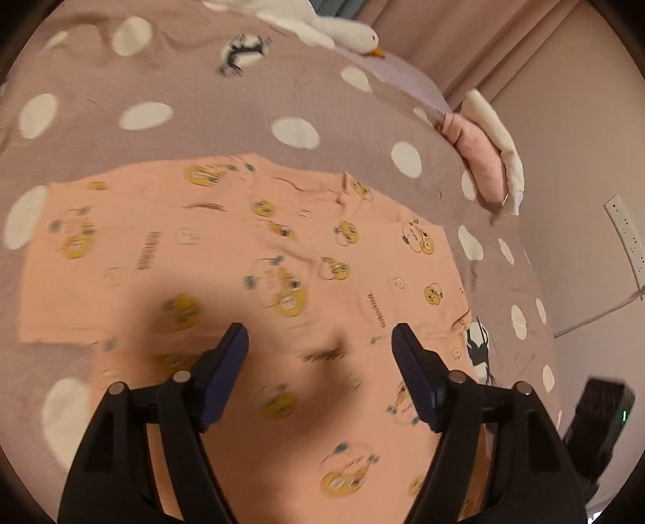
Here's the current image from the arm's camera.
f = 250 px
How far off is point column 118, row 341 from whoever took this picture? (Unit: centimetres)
10.9 cm.
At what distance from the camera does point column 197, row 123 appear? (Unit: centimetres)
22.7 cm.
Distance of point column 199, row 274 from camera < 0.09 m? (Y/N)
N.
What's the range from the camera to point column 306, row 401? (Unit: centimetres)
14.6 cm.
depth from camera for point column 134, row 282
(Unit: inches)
5.2 in.
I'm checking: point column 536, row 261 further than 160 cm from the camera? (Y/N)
N.
